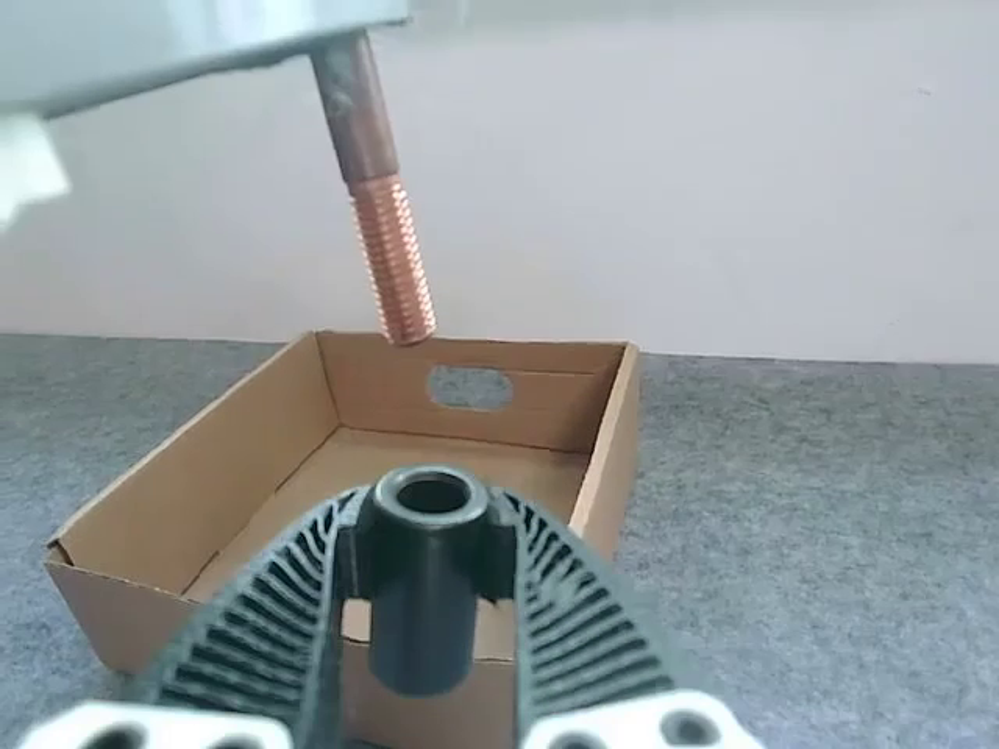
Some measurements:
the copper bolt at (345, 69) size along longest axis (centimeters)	4.6
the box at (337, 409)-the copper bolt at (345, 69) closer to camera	copper bolt
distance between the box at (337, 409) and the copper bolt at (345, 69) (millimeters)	334
